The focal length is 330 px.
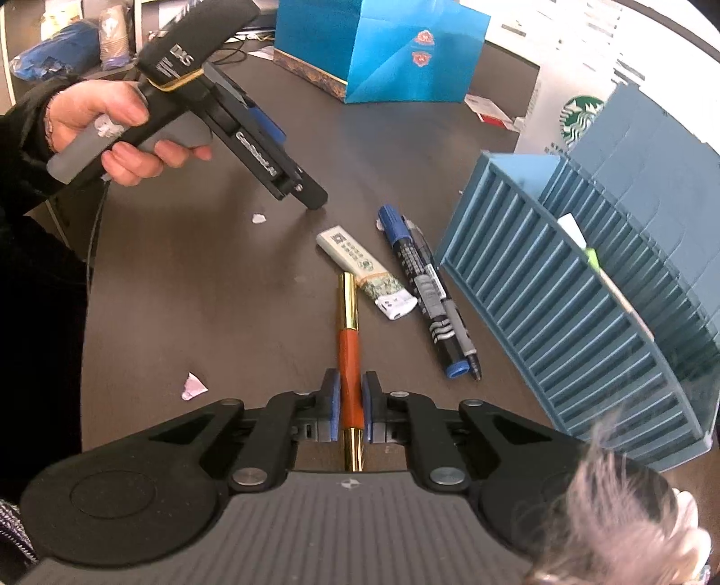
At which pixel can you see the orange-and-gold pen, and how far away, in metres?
(350, 356), 0.166 metres

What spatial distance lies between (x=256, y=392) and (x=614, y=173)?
29.2cm

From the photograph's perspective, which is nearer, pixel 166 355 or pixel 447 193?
pixel 166 355

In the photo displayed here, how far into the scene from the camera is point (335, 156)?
0.32 meters

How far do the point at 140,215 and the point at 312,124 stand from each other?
0.23m

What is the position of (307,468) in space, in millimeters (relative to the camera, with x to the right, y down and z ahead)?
(-19, 80, 144)

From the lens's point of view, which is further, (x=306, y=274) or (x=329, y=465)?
(x=306, y=274)

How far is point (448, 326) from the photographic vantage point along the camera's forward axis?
195mm

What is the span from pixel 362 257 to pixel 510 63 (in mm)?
607

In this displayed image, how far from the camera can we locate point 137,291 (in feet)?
0.63

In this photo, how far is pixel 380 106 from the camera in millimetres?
431

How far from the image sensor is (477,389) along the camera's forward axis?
0.615ft

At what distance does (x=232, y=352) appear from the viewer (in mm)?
180

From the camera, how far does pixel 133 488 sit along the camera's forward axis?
0.148 feet

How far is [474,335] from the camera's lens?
8.31 inches

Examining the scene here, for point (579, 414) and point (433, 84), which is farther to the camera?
point (433, 84)

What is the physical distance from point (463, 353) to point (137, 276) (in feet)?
0.72

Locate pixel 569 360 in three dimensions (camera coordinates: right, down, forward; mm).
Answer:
(127, 35, 160)
